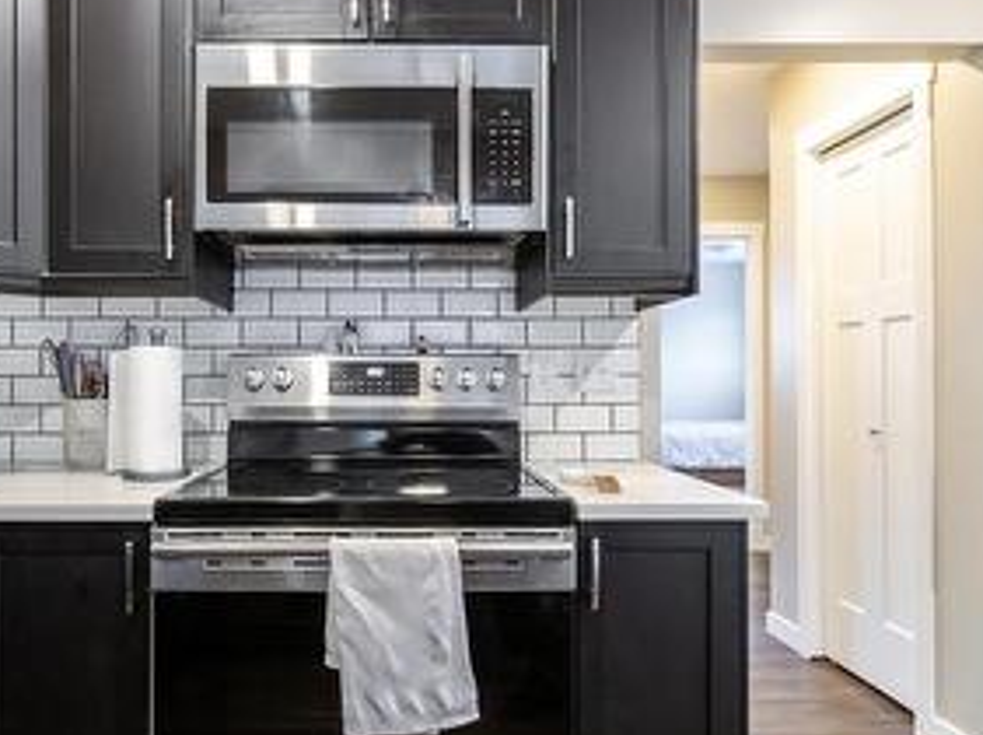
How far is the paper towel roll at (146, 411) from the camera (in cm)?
226.6
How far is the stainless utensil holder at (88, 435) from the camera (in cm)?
250.4
